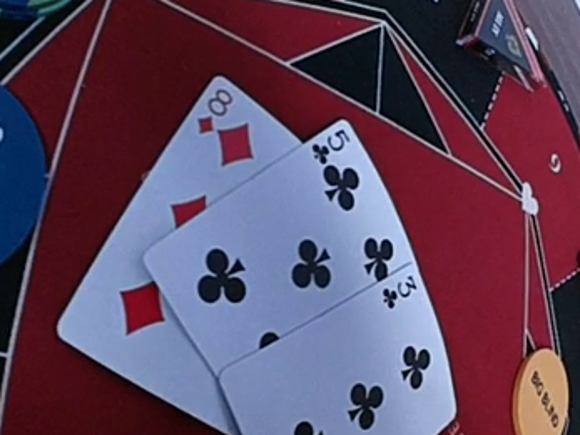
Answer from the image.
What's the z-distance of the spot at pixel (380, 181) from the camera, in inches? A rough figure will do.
7 inches

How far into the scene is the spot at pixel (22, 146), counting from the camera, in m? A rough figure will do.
0.12 meters

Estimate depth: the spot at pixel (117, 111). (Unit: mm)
138 millimeters

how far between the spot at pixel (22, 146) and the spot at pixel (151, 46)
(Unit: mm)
48 millimeters

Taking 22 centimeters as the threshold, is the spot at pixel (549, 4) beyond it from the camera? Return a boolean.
True

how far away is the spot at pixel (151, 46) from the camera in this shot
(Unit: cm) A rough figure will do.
15 centimeters

